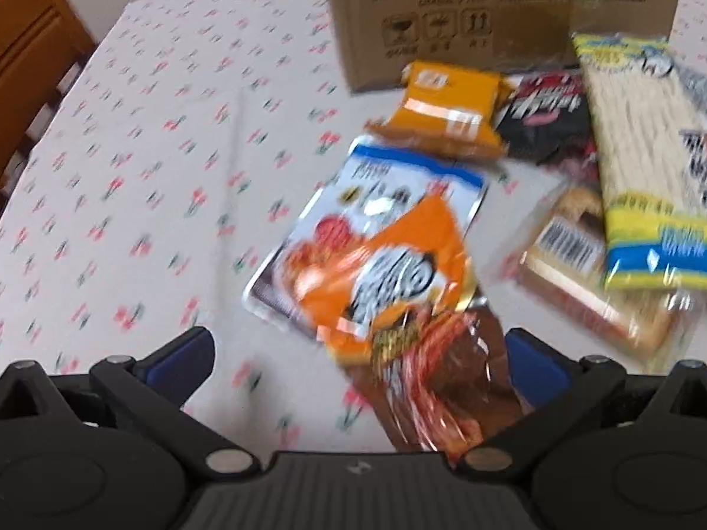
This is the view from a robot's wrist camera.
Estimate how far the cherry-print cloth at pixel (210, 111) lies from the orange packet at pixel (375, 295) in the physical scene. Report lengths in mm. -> The real-world distance between the orange packet at pixel (375, 295) and the cherry-print cloth at pixel (210, 111) is approximately 195 millimetres.
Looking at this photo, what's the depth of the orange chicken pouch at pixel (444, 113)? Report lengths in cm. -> From the viewpoint of this photo, the orange chicken pouch at pixel (444, 113) is 21.9 centimetres away.
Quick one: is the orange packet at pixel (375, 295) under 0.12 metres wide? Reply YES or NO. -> YES
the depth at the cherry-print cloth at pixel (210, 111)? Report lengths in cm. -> From the viewpoint of this photo, the cherry-print cloth at pixel (210, 111) is 29.6 centimetres away.
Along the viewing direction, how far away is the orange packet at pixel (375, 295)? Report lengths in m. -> The camera sees the orange packet at pixel (375, 295) at a depth of 0.181 metres.
